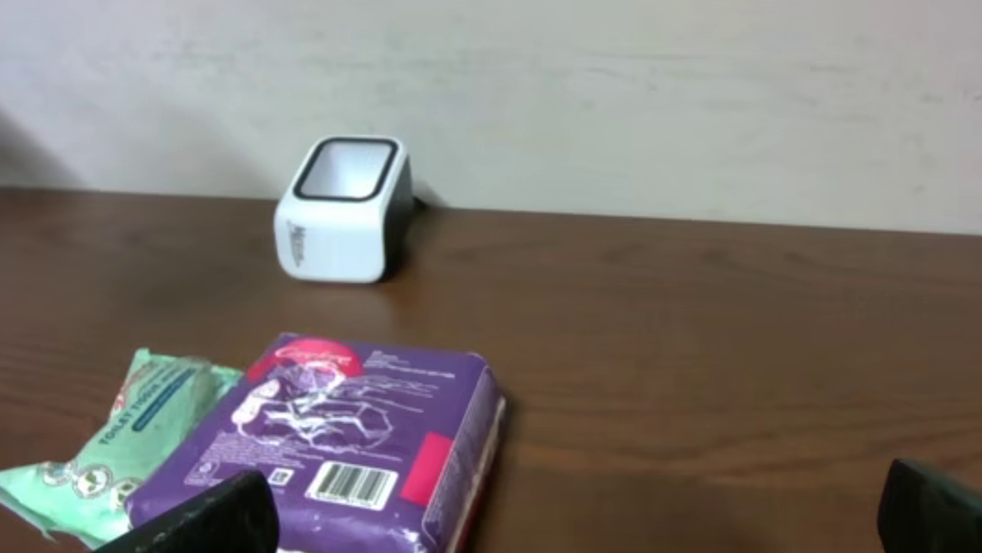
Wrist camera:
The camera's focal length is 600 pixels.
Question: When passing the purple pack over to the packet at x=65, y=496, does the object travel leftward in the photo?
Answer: yes

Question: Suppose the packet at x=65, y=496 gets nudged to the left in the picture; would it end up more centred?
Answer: no

